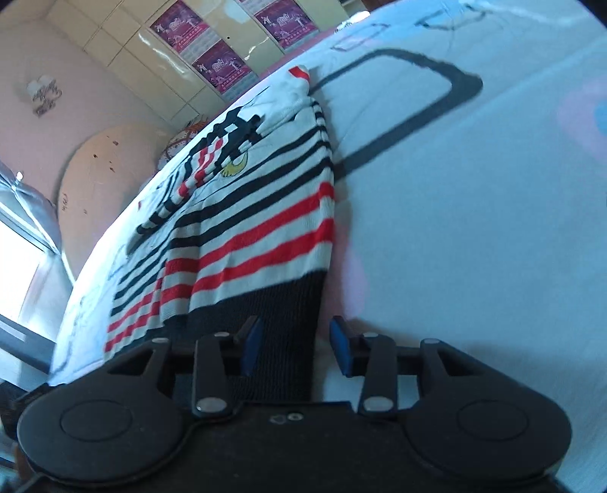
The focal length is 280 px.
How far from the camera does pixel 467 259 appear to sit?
0.412ft

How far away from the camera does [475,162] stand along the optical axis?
14.7 centimetres

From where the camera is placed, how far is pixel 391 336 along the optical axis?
0.133 meters

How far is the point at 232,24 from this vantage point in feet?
6.049

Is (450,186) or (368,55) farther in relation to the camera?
(368,55)

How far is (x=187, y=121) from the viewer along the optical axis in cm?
249.9

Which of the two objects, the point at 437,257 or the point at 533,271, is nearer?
the point at 533,271

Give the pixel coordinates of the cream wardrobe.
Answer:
(125, 42)

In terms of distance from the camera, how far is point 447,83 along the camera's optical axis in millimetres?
200

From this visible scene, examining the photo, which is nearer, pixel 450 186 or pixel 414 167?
pixel 450 186

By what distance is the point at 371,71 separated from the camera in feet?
0.981

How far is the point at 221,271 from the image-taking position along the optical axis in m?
0.259

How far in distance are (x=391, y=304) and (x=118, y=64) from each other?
121.62 inches

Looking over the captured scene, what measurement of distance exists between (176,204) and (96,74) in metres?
2.616

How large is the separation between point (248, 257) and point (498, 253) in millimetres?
190

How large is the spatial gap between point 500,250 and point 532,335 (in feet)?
0.152

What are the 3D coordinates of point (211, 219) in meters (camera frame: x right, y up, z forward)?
(-0.102, 0.047, 0.320)

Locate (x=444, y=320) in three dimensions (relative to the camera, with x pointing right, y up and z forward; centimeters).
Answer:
(6.9, -2.9, 12.0)
